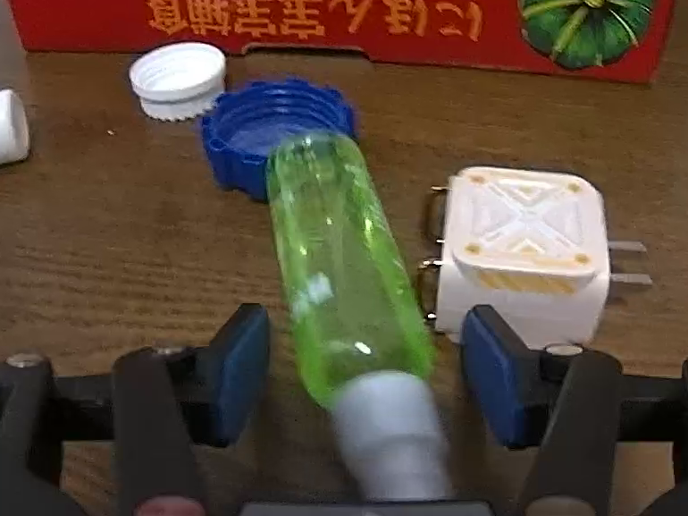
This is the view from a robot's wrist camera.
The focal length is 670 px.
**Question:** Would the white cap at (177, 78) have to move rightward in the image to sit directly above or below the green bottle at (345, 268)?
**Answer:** yes

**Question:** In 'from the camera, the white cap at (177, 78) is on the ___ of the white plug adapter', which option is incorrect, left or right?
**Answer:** right

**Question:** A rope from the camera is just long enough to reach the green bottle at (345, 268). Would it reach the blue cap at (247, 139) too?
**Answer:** no

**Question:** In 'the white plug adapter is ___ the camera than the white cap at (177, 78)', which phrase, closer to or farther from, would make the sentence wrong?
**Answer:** farther from

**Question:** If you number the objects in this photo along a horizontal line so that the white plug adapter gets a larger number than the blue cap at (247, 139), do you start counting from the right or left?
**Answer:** left

